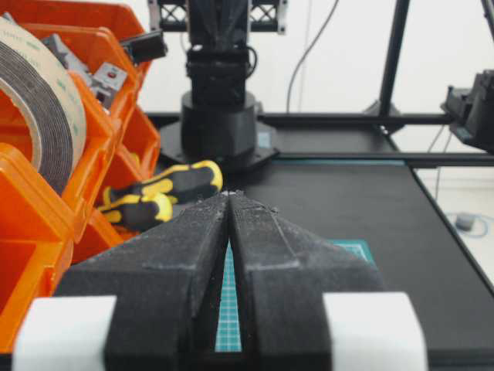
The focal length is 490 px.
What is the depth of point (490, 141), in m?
0.84
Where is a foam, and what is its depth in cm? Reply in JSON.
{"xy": [42, 116], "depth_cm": 24.1}
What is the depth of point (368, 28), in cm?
189.3
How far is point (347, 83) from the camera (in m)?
2.01
